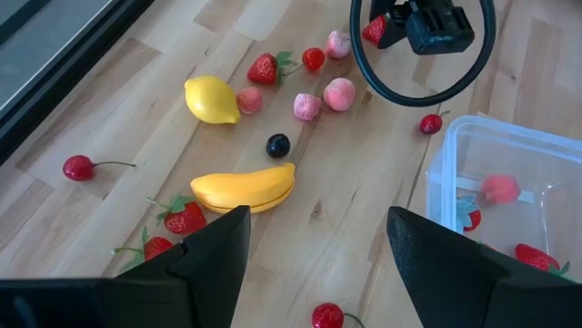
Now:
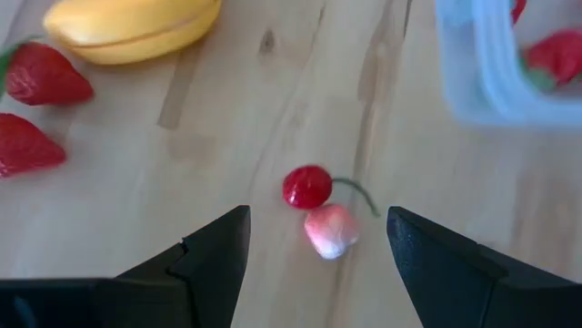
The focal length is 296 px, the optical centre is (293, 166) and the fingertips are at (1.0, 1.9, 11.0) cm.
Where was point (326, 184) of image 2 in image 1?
[340, 319]
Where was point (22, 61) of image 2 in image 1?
[182, 213]
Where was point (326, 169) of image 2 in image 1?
[341, 309]
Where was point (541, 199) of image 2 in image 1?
out of view
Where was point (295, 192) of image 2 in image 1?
[320, 322]
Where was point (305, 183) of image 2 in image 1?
[327, 317]
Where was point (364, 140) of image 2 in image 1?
[368, 289]
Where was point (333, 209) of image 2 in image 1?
out of view
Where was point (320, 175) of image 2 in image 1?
[337, 313]
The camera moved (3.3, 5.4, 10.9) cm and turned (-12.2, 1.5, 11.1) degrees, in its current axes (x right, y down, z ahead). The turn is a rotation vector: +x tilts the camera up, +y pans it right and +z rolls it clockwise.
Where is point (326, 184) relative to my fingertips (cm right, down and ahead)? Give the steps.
Same point in image 1: (340, 319)
Lens distortion: small
Corrected for the turn = (340, 319) rotated by (12.2, -1.5, -11.1) degrees = (349, 236)
Parallax in y = 236 - 184 = 52 px
Pixels from centre = 236 - 166 = 70 px
Depth = (focal length × move down - pixels from centre × move ahead) / parallax = (296 × 5.4 - 70 × 10.9) / 52 = (1598.4 - 763) / 52 = 835.4 / 52 = 16.1 cm
Right of the camera = (x - centre x) × depth / focal length = (326 - 293) × 16.1 / 296 = 1.8 cm
Down from the camera = (y - centre y) × depth / focal length = (184 - 166) × 16.1 / 296 = 1.0 cm
From the fingertips = (right, down, depth) - fingertips = (1.8, 1.0, 16.1) - (1.0, 1.9, 11.0) = (0.8, -0.9, 5.1) cm
Between the fingers? no
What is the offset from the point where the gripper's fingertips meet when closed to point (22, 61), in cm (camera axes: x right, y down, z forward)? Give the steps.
Same point in image 1: (182, 213)
Lens distortion: small
Corrected for the turn = (182, 213) rotated by (12.2, -1.5, -11.1) degrees = (180, 171)
Parallax in x = 180 - 22 = 158 px
Pixels from centre = 180 - 293 = -113 px
Depth = (focal length × move right - pixels from centre × move ahead) / parallax = (296 × 3.3 - (-113) × 10.9) / 158 = (976.8 - (-1231.7)) / 158 = 2208.5 / 158 = 14.0 cm
Right of the camera ≈ -13.0 cm
Down from the camera ≈ -5.0 cm
From the fingertips = (right, down, depth) - fingertips = (-13.0, -5.0, 14.0) - (1.0, 1.9, 11.0) = (-14.0, -6.9, 3.0) cm
Between the fingers? no
